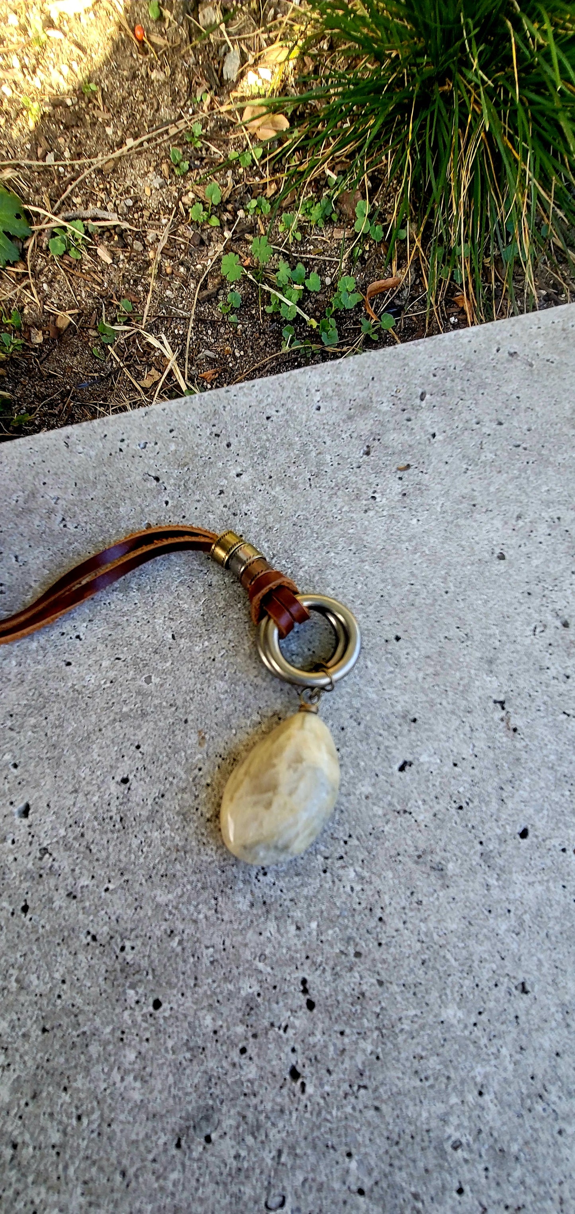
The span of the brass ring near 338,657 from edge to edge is 1.2 inches.
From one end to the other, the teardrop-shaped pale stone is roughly 1.7 inches.
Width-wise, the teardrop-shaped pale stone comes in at 1.1 inches.
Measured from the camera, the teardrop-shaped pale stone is 7.9 inches away.
